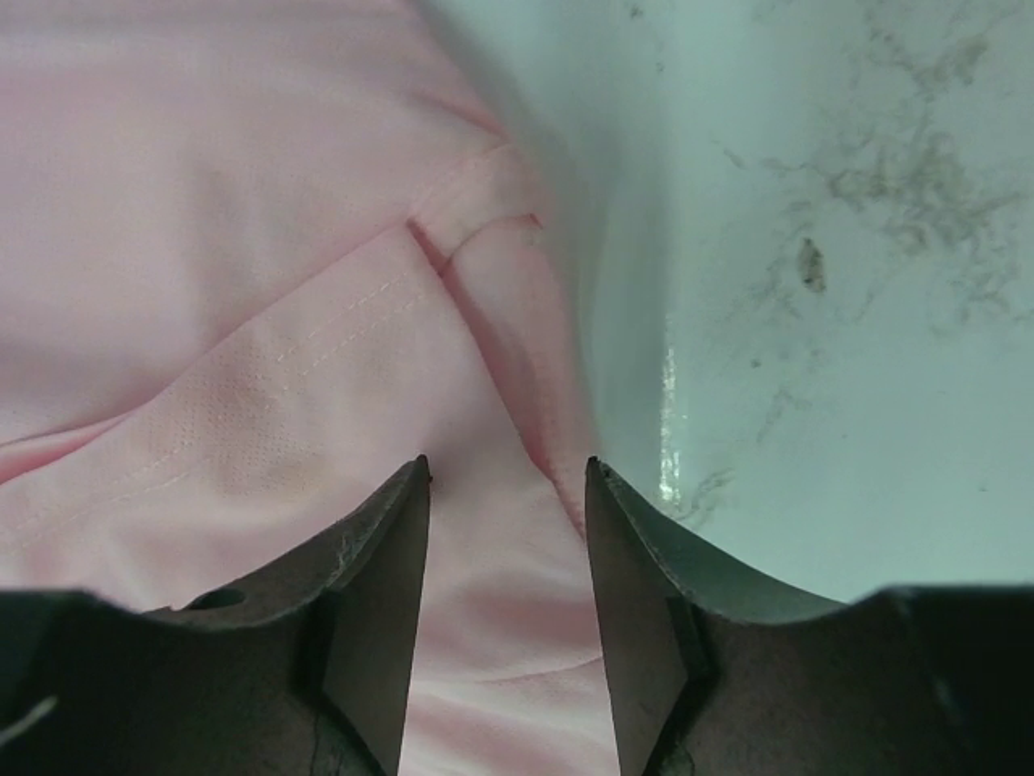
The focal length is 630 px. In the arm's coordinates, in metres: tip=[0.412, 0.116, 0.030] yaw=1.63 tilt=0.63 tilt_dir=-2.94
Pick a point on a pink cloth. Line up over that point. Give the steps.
Pink cloth: at (278, 286)
Where the gripper would land: (509, 467)
Error right in the image ≈ -0.058 m
Error up in the image ≈ 0.043 m
Image right, in the arm's axes = (cos(yaw), sin(yaw)) = (cos(1.63), sin(1.63)) = (-0.059, 0.998)
Image up, in the arm's axes = (-sin(yaw), cos(yaw)) = (-0.998, -0.059)
Move = error right × image right + error up × image up = -0.058 × (-0.059, 0.998) + 0.043 × (-0.998, -0.059) = (-0.039, -0.060) m
New position = tip + move = (0.412, 0.116) + (-0.039, -0.060) = (0.373, 0.056) m
Distance to move = √((-0.039)² + (-0.060)²) = 0.072 m
Lined up before moving (within 0.02 m)? 0.072 ≥ 0.02, so no
